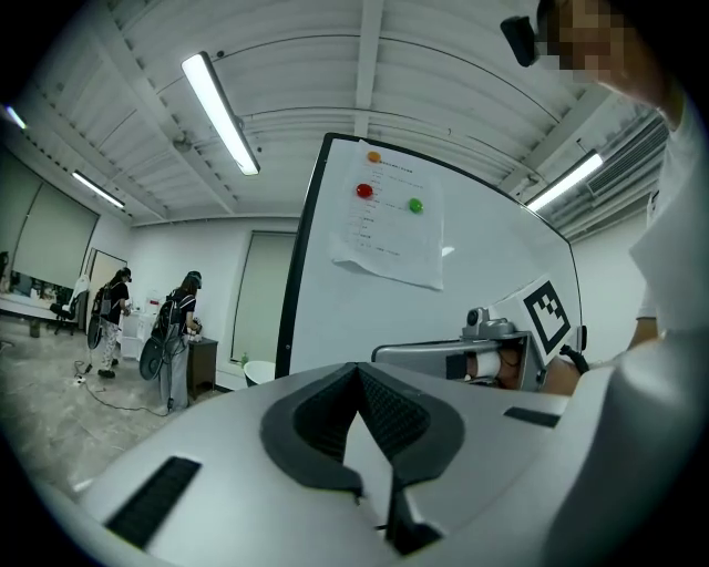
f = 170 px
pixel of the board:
(489, 267)
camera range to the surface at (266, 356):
2070 millimetres
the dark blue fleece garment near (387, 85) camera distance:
not in frame
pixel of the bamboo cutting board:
not in view
